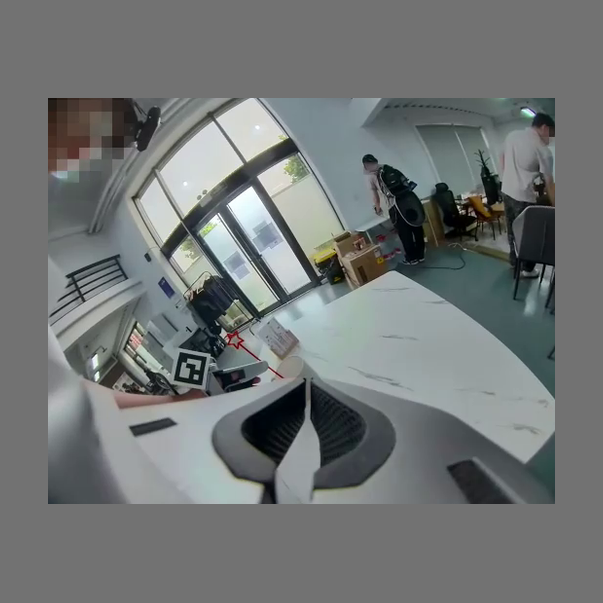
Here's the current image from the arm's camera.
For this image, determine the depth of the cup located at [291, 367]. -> 1.1 feet
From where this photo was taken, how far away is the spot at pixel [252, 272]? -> 9.6 feet
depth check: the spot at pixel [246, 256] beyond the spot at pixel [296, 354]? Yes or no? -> Yes
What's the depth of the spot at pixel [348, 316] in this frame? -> 1.7 feet
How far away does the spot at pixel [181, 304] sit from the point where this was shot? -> 9.6 feet
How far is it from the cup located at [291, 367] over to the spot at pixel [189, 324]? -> 12.9 feet
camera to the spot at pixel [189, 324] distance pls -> 10.3 feet
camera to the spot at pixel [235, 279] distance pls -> 9.8 feet
